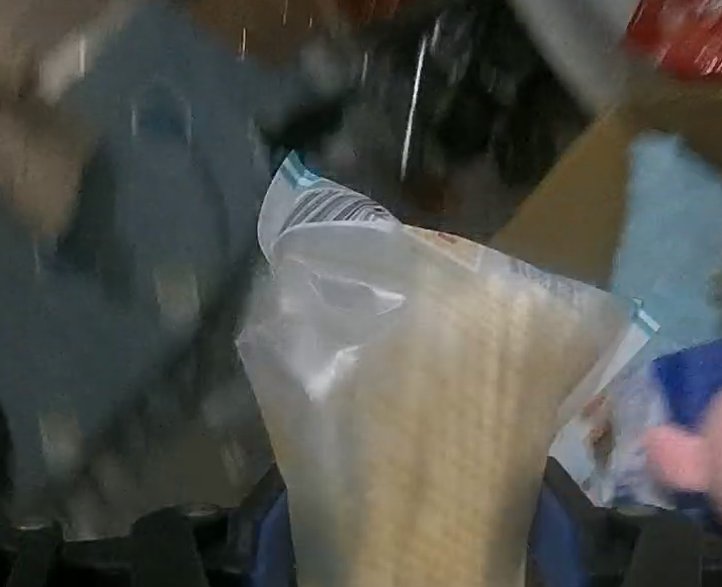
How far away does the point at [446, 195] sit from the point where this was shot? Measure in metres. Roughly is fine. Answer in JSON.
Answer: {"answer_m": 2.13}
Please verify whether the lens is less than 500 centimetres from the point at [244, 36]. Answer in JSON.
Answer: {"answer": true}
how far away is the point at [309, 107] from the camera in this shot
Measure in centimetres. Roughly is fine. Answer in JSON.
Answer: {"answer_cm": 200}
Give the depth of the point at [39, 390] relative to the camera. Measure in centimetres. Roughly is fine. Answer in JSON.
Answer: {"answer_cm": 226}
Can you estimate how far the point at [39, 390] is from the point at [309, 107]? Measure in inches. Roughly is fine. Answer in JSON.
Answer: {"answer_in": 48}
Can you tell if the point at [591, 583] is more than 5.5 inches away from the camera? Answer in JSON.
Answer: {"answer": false}
